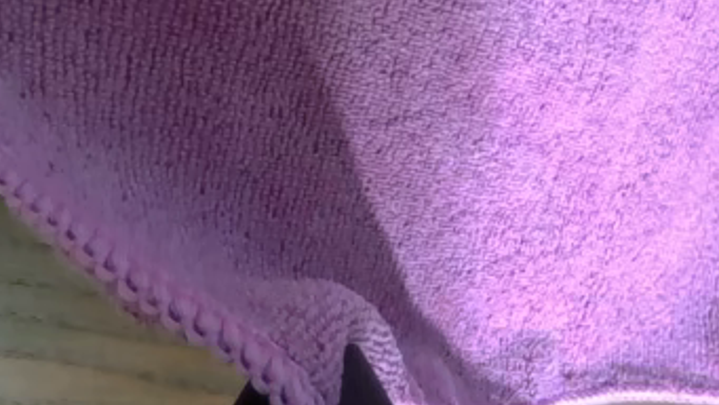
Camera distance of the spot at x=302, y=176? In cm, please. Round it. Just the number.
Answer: 14
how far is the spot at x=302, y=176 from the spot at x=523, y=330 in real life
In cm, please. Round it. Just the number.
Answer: 9
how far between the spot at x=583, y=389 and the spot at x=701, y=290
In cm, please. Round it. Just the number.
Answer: 5
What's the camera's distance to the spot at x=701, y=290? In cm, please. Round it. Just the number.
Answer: 23
